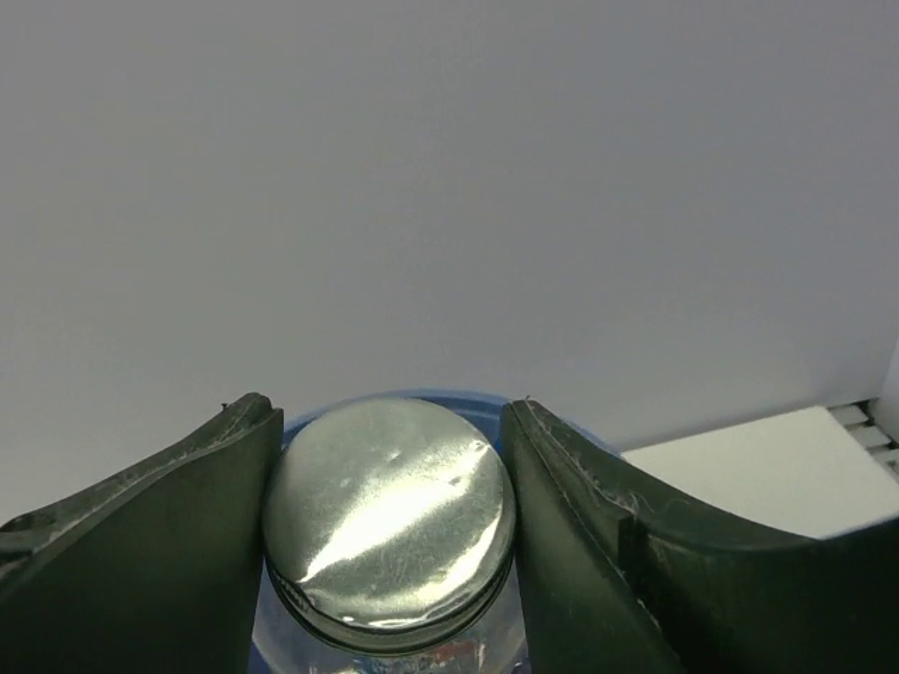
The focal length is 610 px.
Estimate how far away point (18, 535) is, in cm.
6.6
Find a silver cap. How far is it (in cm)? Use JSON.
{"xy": [388, 513], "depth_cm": 11.4}
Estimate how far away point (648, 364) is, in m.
0.54
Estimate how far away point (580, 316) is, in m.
0.50
